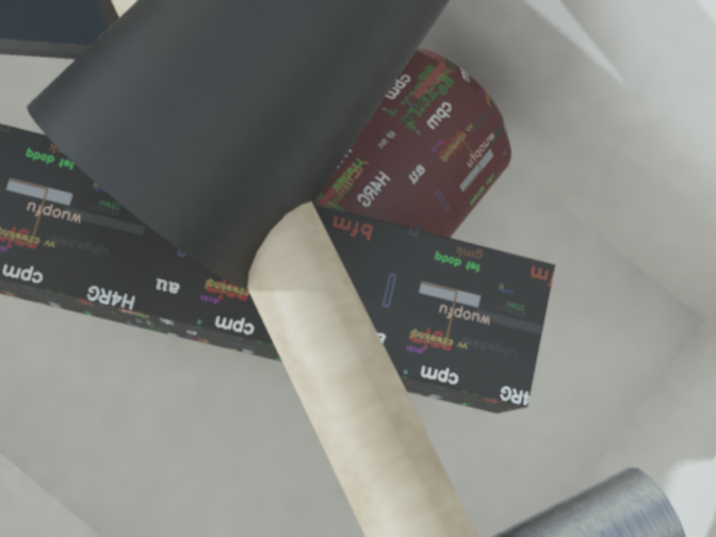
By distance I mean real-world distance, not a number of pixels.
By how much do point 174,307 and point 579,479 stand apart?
0.223 m

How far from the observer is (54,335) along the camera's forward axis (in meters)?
0.470

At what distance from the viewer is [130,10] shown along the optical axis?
27.7 cm

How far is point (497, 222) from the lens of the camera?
19.23 inches

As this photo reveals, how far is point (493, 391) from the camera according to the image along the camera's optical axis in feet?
1.101

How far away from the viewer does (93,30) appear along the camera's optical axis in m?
0.311

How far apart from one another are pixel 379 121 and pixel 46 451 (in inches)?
7.85

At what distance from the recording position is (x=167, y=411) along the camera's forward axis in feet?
1.536

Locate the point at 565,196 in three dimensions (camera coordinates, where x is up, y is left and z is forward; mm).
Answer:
(31, -89, 479)

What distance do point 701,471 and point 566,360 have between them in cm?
12.6

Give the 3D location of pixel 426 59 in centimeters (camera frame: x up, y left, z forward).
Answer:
(7.6, -2.5, 40.5)

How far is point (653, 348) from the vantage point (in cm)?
48.5

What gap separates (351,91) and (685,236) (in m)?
0.200

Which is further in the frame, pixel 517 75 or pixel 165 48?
pixel 517 75

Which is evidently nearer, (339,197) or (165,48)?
(165,48)

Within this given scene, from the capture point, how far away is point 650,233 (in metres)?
0.447

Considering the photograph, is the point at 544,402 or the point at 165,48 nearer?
the point at 165,48
